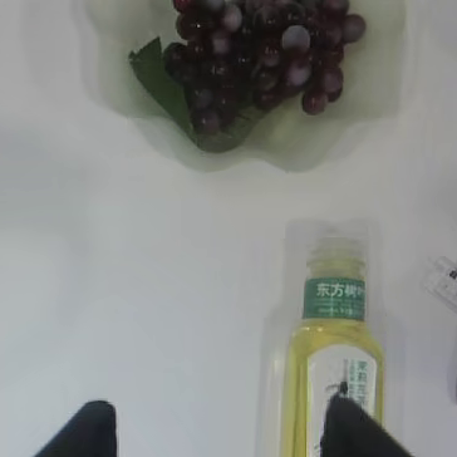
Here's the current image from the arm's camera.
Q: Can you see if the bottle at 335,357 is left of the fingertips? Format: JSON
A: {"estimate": false}
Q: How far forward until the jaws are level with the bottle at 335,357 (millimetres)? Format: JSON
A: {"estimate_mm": 241}
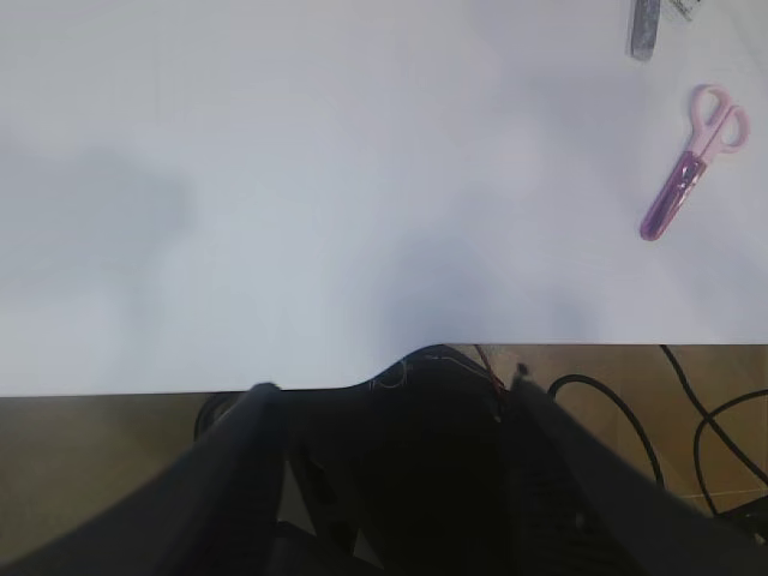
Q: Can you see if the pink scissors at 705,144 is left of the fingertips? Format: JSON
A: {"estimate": false}
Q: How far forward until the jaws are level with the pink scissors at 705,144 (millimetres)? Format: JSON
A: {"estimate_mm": 319}
